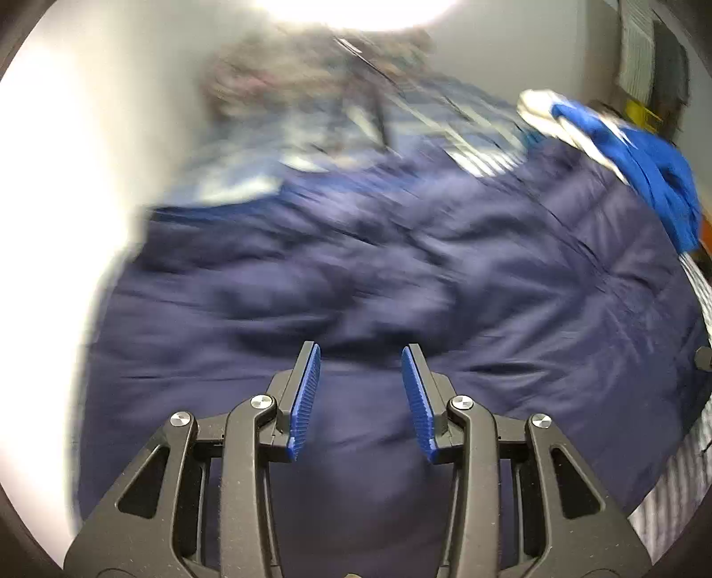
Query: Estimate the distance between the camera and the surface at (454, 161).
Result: That's 252 mm.
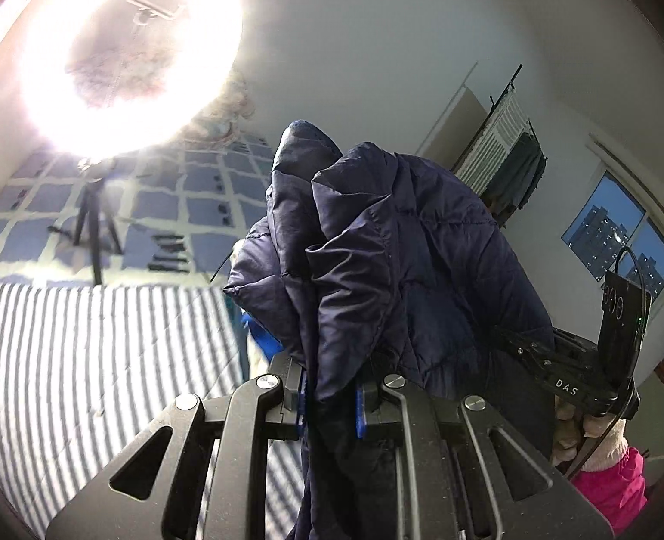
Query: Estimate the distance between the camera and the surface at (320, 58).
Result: That's 1076 mm.
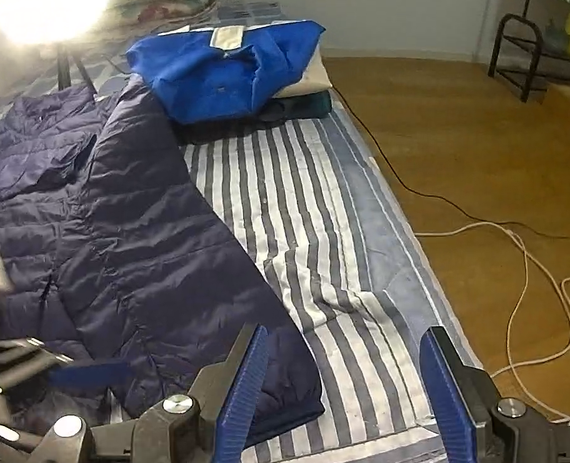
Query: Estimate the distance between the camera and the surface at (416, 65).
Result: That's 1797 mm.
